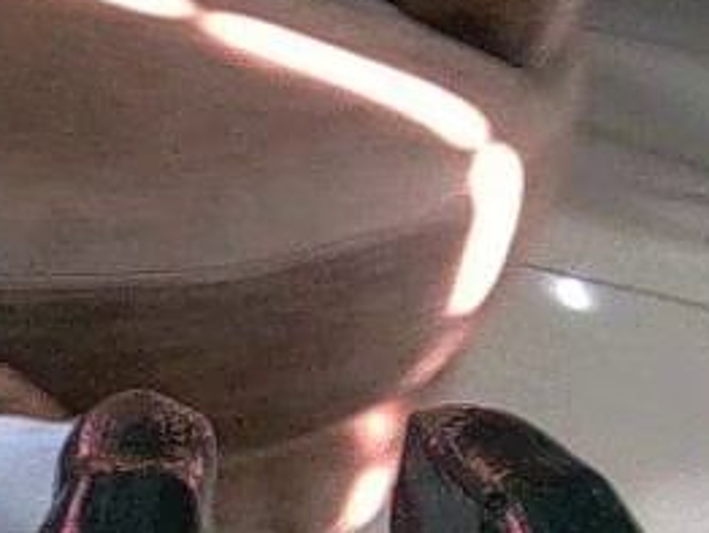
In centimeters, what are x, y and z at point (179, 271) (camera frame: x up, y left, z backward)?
(-0.2, 7.3, -45.7)

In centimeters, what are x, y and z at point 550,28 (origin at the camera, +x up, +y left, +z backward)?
(12.3, -10.0, -60.4)

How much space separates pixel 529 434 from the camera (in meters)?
0.086

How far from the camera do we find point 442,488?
8.4cm

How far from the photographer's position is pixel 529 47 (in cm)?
61.0

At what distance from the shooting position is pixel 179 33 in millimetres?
514

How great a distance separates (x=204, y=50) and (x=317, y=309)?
0.130m

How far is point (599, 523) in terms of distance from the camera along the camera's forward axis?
73 millimetres

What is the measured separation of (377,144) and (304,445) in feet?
0.546

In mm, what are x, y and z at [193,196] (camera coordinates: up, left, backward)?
(29, 68, -465)

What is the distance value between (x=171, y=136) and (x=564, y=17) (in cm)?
24.0

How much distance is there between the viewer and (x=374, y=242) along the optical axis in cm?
51.2

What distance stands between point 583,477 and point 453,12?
545mm

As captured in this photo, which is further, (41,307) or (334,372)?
(334,372)

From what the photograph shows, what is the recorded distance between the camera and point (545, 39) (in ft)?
2.002

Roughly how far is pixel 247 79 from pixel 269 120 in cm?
2.5

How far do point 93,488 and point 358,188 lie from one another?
43.7cm

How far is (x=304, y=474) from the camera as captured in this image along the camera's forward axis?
60.4 cm

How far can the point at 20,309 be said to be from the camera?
1.428 ft
